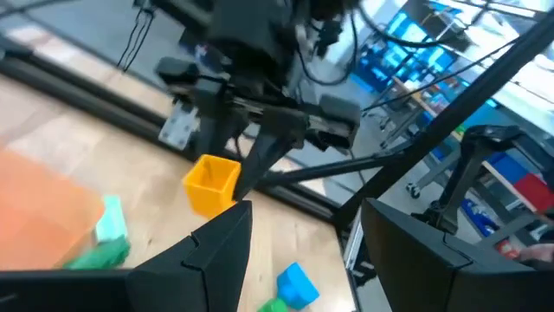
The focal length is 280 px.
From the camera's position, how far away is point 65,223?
0.324 meters

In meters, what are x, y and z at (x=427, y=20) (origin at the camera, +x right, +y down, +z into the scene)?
(2.282, -2.135, 4.285)

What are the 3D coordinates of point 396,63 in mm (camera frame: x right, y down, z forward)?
(1873, -1525, 4476)

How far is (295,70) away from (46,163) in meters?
0.355

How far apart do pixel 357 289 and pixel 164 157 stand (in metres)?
0.447

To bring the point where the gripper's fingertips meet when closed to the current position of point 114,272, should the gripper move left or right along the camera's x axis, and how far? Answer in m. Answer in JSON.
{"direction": "left", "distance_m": 0.031}

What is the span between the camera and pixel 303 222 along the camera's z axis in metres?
0.610

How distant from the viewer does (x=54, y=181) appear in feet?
0.985

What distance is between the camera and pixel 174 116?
56.8cm

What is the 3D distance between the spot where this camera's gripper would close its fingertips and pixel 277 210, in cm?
48.6

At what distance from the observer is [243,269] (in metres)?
0.092

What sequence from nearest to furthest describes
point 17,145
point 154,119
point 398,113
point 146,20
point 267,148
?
point 267,148
point 17,145
point 154,119
point 146,20
point 398,113

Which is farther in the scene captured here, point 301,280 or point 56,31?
point 56,31

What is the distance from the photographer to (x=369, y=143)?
13.972 ft

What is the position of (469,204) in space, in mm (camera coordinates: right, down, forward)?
(2251, 535, 3285)

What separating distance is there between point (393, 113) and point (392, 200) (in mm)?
2312

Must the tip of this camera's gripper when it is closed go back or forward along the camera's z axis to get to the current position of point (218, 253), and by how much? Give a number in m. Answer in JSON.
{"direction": "back", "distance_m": 0.042}

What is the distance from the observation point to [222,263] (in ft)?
0.232

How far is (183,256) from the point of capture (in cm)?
6.4

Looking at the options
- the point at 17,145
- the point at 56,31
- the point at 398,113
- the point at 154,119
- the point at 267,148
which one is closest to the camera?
the point at 267,148

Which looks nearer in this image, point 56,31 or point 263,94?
point 263,94

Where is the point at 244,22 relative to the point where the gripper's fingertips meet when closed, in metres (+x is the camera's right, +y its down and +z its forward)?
(-0.034, -0.111, 0.078)

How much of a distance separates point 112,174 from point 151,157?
0.257 feet

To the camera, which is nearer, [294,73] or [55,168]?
[294,73]

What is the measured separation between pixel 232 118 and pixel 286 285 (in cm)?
29.4

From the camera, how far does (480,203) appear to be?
10.734ft

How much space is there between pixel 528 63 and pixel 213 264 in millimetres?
611
